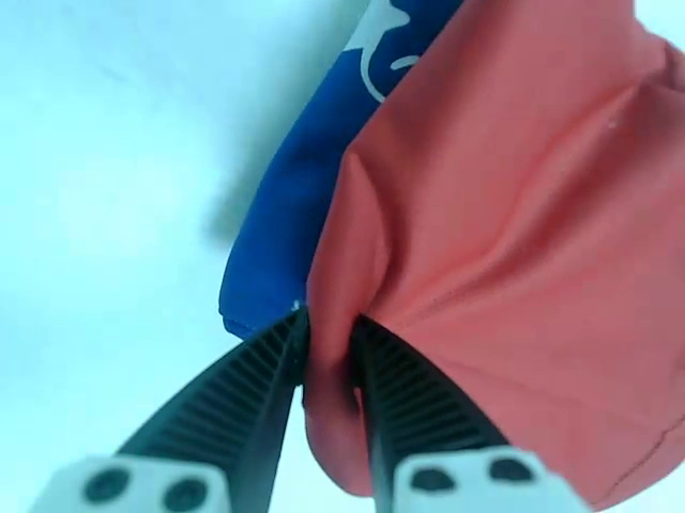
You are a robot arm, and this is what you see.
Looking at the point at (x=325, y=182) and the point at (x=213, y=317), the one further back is the point at (x=213, y=317).
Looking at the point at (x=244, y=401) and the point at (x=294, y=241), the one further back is the point at (x=294, y=241).
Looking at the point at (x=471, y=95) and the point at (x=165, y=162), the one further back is the point at (x=165, y=162).
